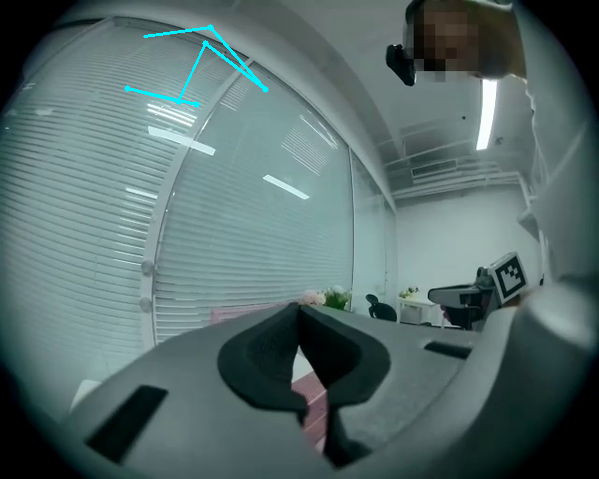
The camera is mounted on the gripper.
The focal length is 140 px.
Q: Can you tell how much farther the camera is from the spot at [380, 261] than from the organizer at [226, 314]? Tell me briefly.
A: Roughly 118.8 centimeters.
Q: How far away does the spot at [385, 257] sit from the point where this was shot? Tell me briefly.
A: 172.4 centimeters, roughly.
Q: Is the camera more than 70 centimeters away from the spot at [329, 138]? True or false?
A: true
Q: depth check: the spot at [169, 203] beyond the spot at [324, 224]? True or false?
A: false
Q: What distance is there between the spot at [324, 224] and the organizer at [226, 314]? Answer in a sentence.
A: It's about 63.2 centimeters.
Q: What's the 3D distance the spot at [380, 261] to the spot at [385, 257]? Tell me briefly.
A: Looks like 26.1 centimeters.
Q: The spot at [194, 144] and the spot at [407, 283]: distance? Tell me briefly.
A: About 357.0 centimeters.
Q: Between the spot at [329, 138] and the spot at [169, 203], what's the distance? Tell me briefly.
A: About 114.6 centimeters.
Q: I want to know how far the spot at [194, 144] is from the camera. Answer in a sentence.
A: The depth is 35.0 centimeters.
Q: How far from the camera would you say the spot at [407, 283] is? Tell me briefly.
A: Approximately 242.9 centimeters.
